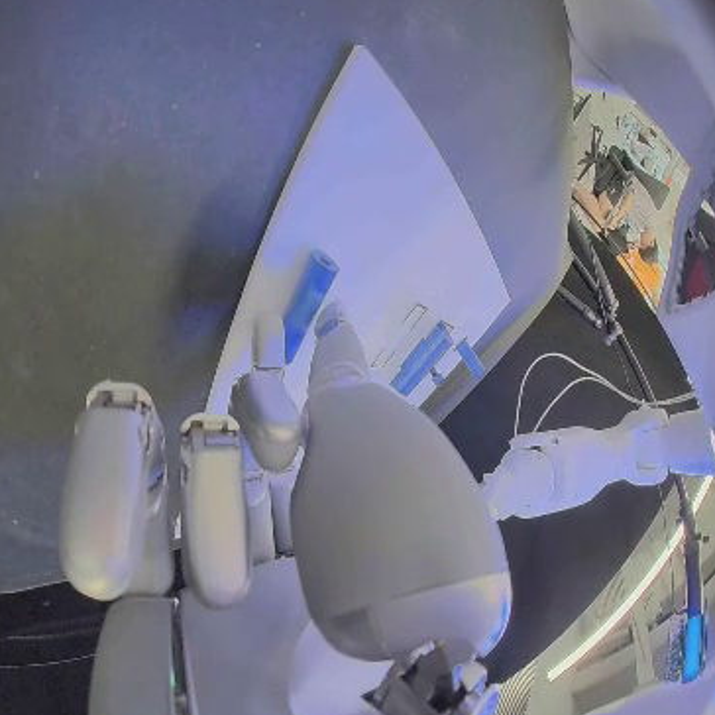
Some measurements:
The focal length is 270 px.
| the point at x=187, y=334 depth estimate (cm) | 10.9 |
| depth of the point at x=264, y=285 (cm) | 11.8 |
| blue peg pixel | x=309, y=291 |
